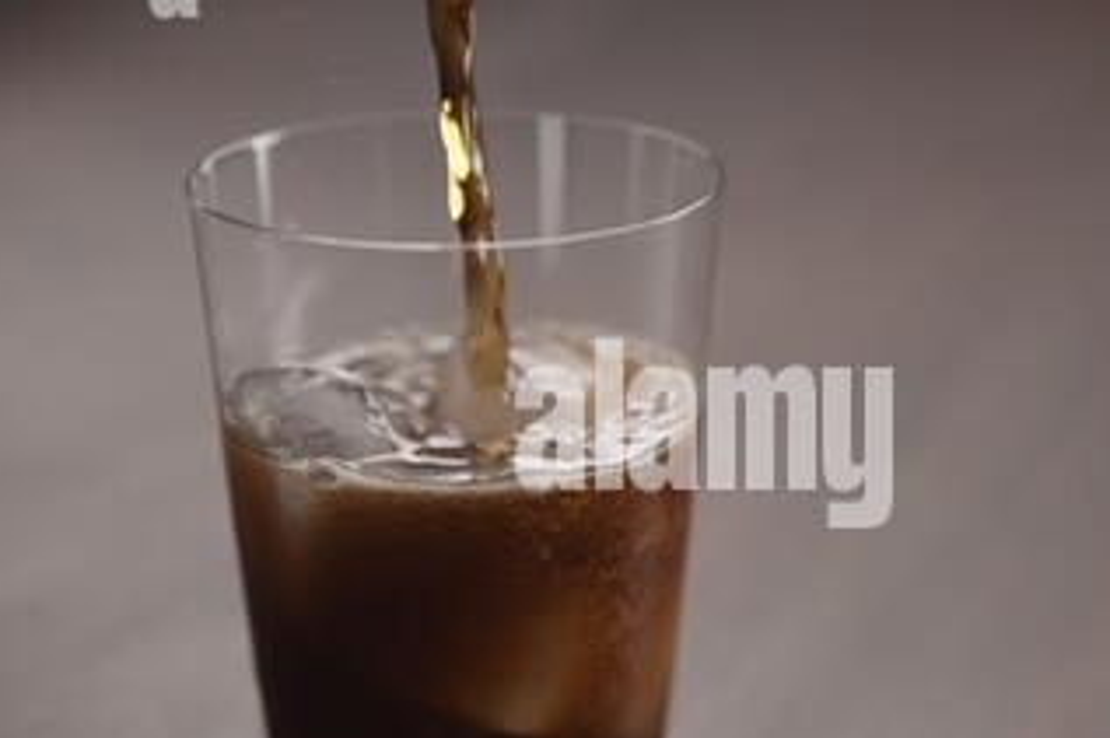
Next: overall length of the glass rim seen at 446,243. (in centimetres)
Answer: 8.6 centimetres
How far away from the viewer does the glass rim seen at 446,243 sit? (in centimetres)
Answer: 59.5 centimetres
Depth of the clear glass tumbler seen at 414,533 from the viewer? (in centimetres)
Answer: 57.1 centimetres
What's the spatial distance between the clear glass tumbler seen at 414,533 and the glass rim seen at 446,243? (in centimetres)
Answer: 5.2 centimetres
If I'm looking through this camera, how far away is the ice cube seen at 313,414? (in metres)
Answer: 0.587 metres
